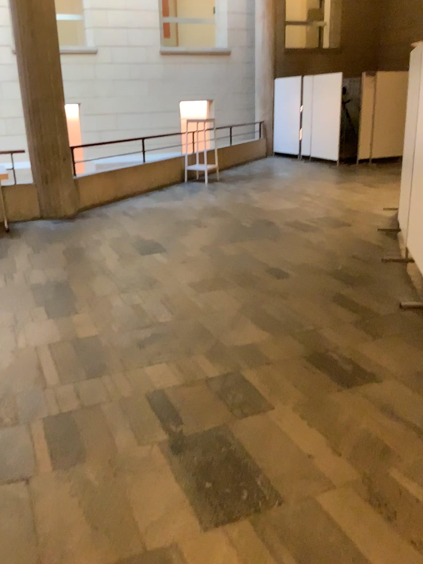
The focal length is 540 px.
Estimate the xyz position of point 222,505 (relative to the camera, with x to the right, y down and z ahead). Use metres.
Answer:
(0.05, 0.88, 2.14)

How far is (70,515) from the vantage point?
2.12 m

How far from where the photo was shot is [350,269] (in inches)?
194

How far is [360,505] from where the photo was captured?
2124mm

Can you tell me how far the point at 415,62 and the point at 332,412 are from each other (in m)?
3.19

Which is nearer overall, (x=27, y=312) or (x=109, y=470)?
(x=109, y=470)

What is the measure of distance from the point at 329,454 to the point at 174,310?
76.9 inches

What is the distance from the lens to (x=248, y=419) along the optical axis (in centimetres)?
270

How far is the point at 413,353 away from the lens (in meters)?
3.35

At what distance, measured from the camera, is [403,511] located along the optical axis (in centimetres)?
209

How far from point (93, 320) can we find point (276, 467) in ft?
6.75

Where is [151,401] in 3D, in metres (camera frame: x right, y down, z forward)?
(-0.31, 0.63, 2.85)

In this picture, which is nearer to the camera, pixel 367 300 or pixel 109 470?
pixel 109 470

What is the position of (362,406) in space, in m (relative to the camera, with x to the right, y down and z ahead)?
(0.77, 0.64, 2.78)

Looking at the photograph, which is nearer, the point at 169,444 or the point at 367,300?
the point at 169,444

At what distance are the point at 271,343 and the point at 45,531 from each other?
1.89 meters

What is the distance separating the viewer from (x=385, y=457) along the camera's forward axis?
7.83 feet

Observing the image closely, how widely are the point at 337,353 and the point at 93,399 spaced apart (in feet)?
4.93

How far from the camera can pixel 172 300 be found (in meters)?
4.30

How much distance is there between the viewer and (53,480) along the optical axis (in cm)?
231

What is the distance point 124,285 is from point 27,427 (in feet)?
6.73
